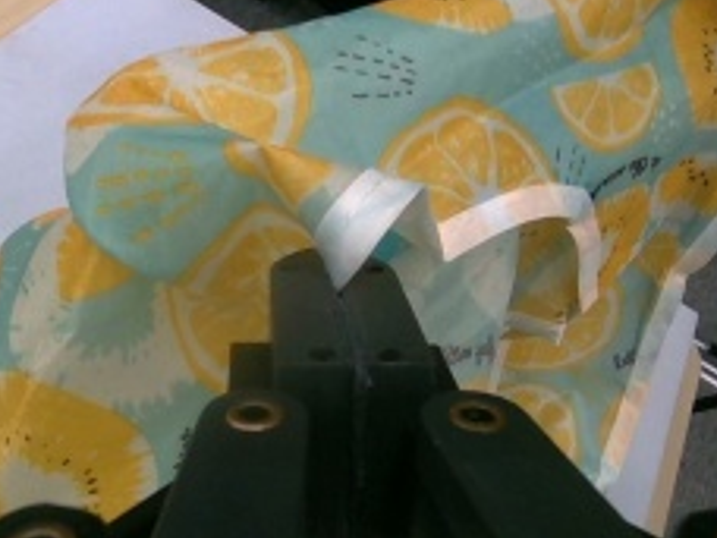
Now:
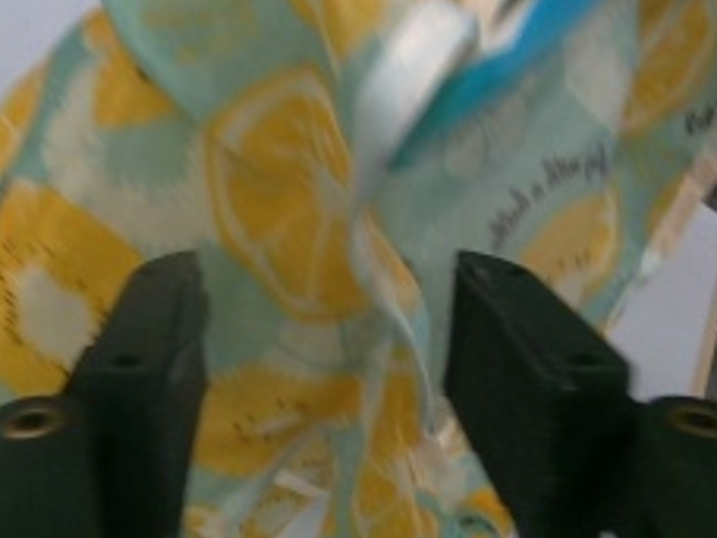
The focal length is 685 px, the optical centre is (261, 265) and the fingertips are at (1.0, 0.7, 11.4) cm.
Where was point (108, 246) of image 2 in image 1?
[87, 417]
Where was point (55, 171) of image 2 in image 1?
[24, 354]
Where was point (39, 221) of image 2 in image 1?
[11, 410]
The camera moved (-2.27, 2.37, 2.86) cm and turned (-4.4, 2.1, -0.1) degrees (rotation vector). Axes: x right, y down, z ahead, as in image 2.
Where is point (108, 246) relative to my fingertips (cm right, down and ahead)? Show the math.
Same point in image 1: (87, 417)
Lens distortion: small
With the camera's turn undone = (87, 417) rotated by (4.4, -2.1, 0.1) degrees = (62, 364)
Parallax in y = 364 - 246 = 118 px
Pixels from centre = 364 - 265 = 99 px
Depth = (focal length * move down - pixels from centre * move ahead) / parallax = (685 * 2.37 - 99 * 2.86) / 118 = (1623.45 - 283.14) / 118 = 1340.31 / 118 = 11.4 cm
Right of the camera = (x - centre x) * depth / focal length = (108 - 261) * 11.4 / 685 = -2.5 cm
Down from the camera = (y - centre y) * depth / focal length = (246 - 265) * 11.4 / 685 = -0.3 cm
Offset = (right, down, depth) - fingertips = (-2.5, -0.3, 11.4) - (1.0, 0.7, 11.4) = (-3.5, -1.0, 0.0) cm
If I closed now, would that point be between the fingertips? maybe
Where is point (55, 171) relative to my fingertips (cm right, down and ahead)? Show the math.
Same point in image 1: (24, 354)
Lens distortion: small
With the camera's turn undone = (24, 354) rotated by (4.4, -2.1, 0.1) degrees = (-3, 301)
Parallax in y = 301 - 171 = 130 px
Pixels from centre = 301 - 265 = 36 px
Depth = (focal length * move down - pixels from centre * move ahead) / parallax = (685 * 2.37 - 36 * 2.86) / 130 = (1623.45 - 102.96) / 130 = 1520.49 / 130 = 11.7 cm
Right of the camera = (x - centre x) * depth / focal length = (55 - 261) * 11.7 / 685 = -3.5 cm
Down from the camera = (y - centre y) * depth / focal length = (171 - 265) * 11.7 / 685 = -1.6 cm
Offset = (right, down, depth) - fingertips = (-3.5, -1.6, 11.7) - (1.0, 0.7, 11.4) = (-4.5, -2.3, 0.3) cm
If I closed now, would that point be between the fingertips? no
